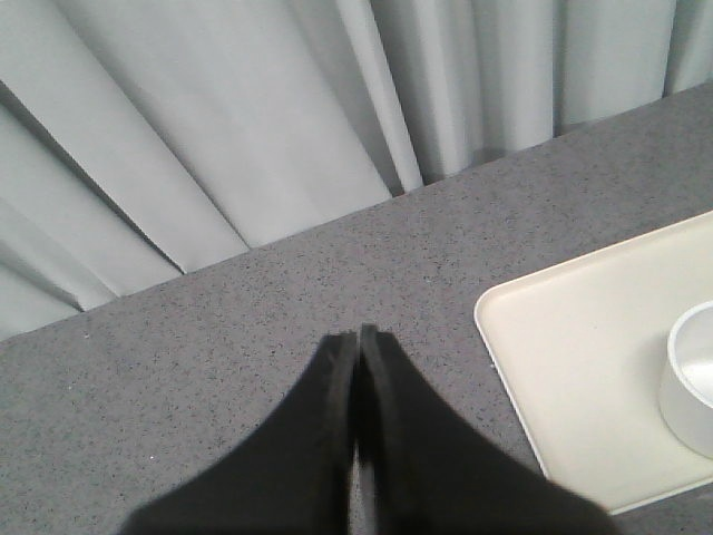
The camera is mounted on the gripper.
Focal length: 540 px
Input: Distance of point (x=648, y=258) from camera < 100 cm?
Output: Yes.
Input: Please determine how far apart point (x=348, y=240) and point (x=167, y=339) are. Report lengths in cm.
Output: Somewhere around 23.9 cm.
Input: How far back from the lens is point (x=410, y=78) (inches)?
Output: Around 23.8 in.
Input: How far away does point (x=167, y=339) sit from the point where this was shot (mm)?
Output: It's about 634 mm away.
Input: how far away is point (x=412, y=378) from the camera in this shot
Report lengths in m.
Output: Looks like 0.095 m.
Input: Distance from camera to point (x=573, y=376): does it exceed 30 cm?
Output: Yes.
